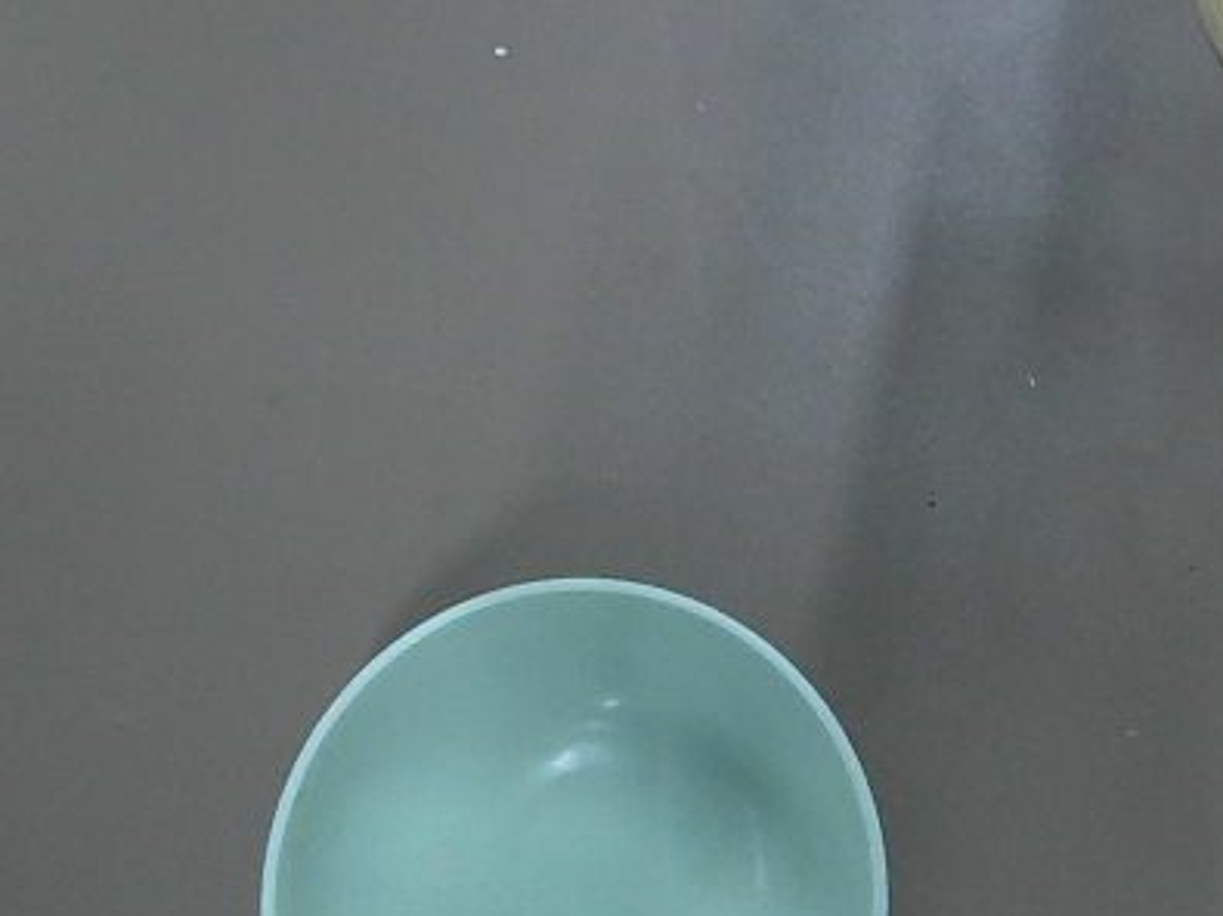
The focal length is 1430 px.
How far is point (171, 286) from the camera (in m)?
0.407
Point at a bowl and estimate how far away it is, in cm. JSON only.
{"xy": [577, 852], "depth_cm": 36.0}
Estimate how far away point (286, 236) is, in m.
0.409
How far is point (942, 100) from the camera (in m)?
0.413
